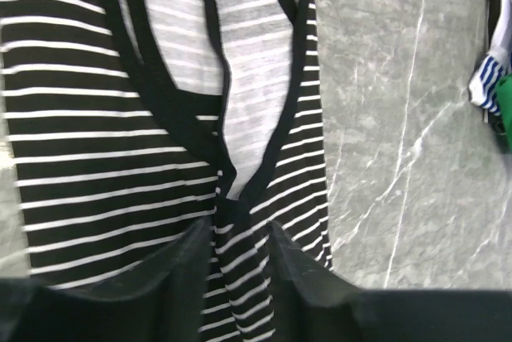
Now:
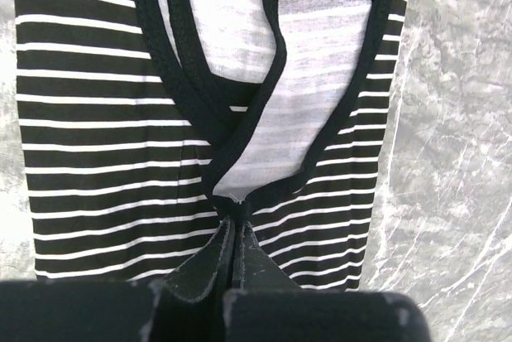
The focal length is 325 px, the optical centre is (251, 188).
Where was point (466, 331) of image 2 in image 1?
[408, 238]
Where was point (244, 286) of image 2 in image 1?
on the gripper
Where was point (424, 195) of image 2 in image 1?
[335, 108]
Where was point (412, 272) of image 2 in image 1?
[346, 184]
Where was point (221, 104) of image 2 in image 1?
moved
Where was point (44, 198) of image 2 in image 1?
moved
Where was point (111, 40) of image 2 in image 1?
moved
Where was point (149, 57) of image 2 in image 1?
moved
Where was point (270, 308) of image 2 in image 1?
on the gripper
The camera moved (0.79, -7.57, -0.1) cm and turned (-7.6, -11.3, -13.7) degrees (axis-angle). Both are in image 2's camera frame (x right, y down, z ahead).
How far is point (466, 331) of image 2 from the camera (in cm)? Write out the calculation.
Match in image 1: (408, 238)
Lens distortion: small
Without the rotation = (408, 238) rotated by (7.6, 11.3, 13.7) degrees = (478, 245)
Shift in y = 245 − 331 = -86 px
Pixels from centre = 245 − 188 = 57 px
Depth = (focal length × move down − pixels from centre × move ahead) / shift = (325 × (-7.57) − 57 × (-0.1)) / (-86) = (-2460.25 − (-5.7)) / (-86) = -2454.55 / (-86) = 28.5 cm
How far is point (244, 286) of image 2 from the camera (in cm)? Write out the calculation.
Match in image 1: it moves with the camera, so can't triangulate
Estimated depth ≈ 7.7 cm
